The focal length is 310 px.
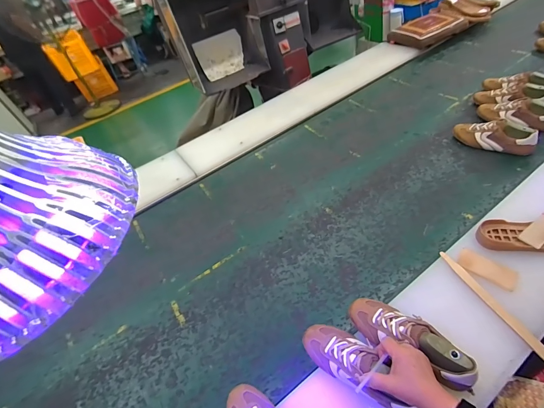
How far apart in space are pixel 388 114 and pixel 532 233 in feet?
2.61

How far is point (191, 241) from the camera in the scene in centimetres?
106.9

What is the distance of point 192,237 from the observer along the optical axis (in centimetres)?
108.1

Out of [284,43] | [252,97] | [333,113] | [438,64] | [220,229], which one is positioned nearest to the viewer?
[220,229]

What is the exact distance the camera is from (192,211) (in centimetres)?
117.0

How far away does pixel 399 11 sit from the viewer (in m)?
2.03

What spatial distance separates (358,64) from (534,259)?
4.429 ft

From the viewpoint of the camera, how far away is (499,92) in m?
1.16

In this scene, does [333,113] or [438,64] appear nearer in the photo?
[333,113]

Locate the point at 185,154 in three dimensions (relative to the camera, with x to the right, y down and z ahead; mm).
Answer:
(-363, -212, 1357)

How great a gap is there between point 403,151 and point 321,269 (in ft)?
1.89

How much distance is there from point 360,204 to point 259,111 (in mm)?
820

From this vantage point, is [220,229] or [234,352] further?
[220,229]

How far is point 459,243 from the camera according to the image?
73.1 cm

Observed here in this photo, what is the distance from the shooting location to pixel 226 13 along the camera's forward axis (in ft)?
5.83

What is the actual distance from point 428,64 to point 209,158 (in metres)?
1.27

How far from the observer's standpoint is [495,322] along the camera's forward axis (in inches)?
23.70

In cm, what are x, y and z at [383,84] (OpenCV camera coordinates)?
(57.9, -61.9, 153.4)

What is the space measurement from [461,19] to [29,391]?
2.44 metres

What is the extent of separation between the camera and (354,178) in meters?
1.09

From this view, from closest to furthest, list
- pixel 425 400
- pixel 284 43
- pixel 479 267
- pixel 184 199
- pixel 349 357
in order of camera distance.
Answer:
pixel 425 400 < pixel 349 357 < pixel 479 267 < pixel 184 199 < pixel 284 43

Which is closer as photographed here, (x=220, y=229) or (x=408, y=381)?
(x=408, y=381)

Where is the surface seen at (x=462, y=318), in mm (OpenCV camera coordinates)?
(421, 254, 640)
